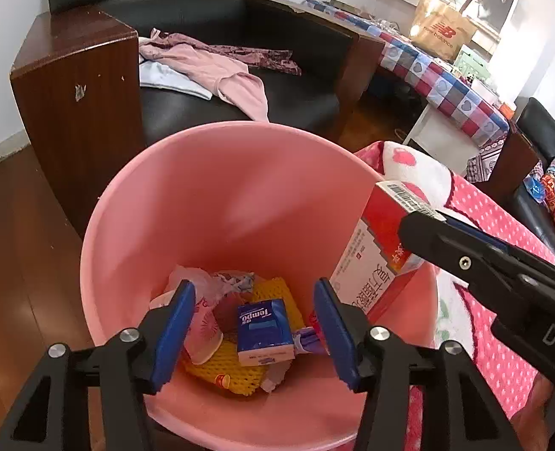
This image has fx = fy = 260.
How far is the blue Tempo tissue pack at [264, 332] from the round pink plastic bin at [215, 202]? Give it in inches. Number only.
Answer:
5.3
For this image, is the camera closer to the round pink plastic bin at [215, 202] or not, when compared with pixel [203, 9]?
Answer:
Yes.
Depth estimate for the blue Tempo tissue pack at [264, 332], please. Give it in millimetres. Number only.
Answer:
240
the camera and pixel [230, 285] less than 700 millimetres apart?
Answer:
Yes.
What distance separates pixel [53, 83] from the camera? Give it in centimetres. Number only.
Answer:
19.4
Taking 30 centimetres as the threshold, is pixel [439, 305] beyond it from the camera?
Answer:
No.
